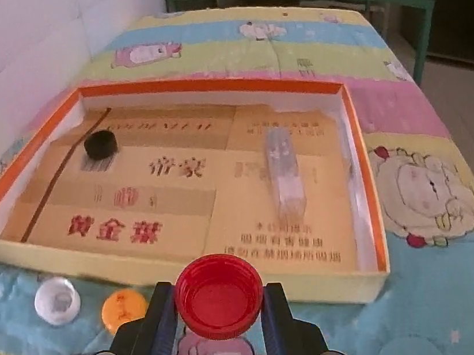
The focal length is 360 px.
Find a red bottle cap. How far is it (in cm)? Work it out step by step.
Location: (218, 297)
Edge pixels: (219, 254), (219, 339)
Size in pixels = 339 - 254 = 85 px
True size ≈ 3.0 cm
Depth = focal length * true size / size in pixels = 360 * 3.0 / 85 = 12.7 cm
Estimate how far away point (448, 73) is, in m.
1.584
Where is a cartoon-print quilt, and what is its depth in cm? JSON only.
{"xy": [430, 325], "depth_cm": 18.0}
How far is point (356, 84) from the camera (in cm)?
39.7
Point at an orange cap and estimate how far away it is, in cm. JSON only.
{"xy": [125, 309], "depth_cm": 19.5}
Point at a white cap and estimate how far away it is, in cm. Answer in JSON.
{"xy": [57, 300], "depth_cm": 21.4}
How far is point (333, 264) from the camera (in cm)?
21.9
